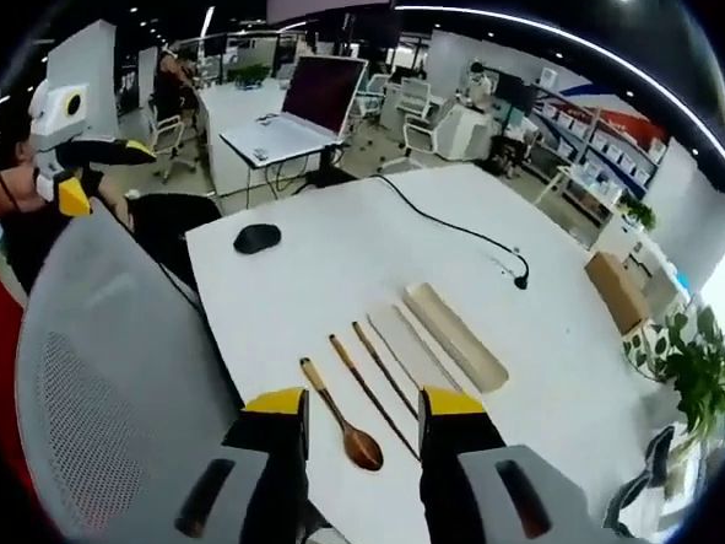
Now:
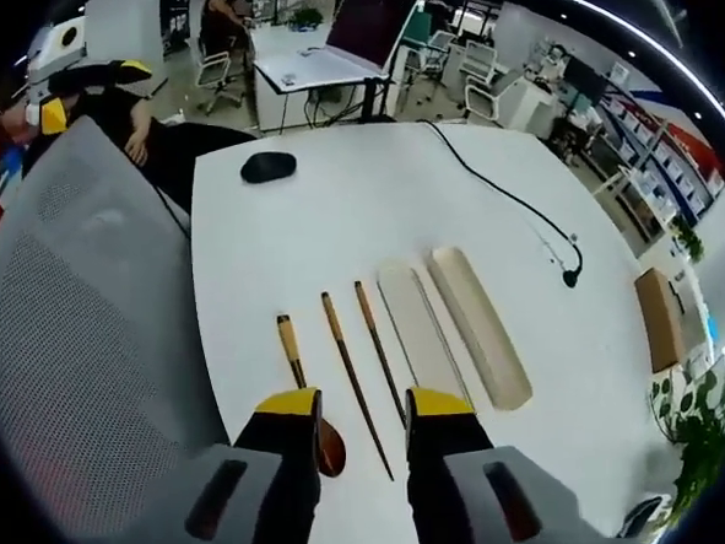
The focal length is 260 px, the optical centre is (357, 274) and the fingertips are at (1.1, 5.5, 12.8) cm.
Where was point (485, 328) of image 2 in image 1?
[459, 337]
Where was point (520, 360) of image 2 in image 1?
[492, 353]
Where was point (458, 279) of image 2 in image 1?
[430, 306]
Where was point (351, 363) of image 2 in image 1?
[365, 383]
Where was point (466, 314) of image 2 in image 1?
[442, 330]
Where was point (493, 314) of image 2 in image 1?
[463, 327]
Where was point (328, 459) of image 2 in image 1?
[369, 457]
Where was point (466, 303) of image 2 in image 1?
[440, 323]
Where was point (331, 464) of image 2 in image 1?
[375, 460]
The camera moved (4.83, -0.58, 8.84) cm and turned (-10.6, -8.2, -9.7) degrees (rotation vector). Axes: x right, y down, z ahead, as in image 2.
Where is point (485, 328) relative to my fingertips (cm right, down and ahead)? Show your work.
Match in image 1: (459, 337)
Lens distortion: too large to triangulate
Depth by eye: about 30.2 cm
Right of the camera: about 16.4 cm
Down from the camera: about 6.9 cm
Offset = (right, down, depth) - fingertips = (16.4, 6.9, 30.2) - (1.1, 5.5, 12.8) = (15.3, 1.4, 17.4) cm
Is that point where the fingertips would close? no
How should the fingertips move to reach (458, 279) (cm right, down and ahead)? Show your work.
Match in image 1: (430, 306)
Lens distortion: too large to triangulate
Depth by eye: about 33.8 cm
Right of the camera: about 13.8 cm
Down from the camera: about 0.6 cm
Offset = (right, down, depth) - fingertips = (13.8, 0.6, 33.8) - (1.1, 5.5, 12.8) = (12.7, -4.9, 21.0) cm
Is that point where the fingertips would close? no
